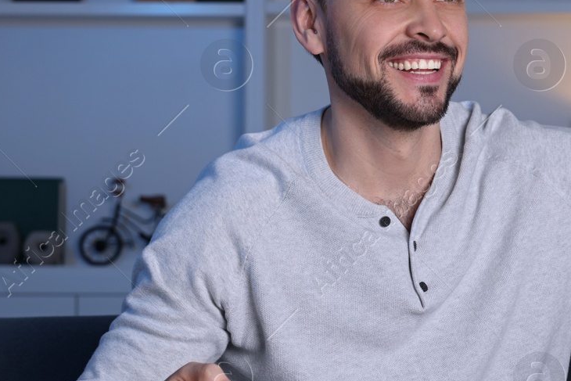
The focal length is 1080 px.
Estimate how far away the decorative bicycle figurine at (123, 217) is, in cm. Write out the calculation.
Edge pixels: (126, 182), (84, 261)
True size ≈ 26.0 cm
Size in the image = √((126 − 84)² + (261 − 182)²) = 89 px
Depth = focal length × true size / size in the image = 1080 × 26.0 / 89 = 315.5 cm
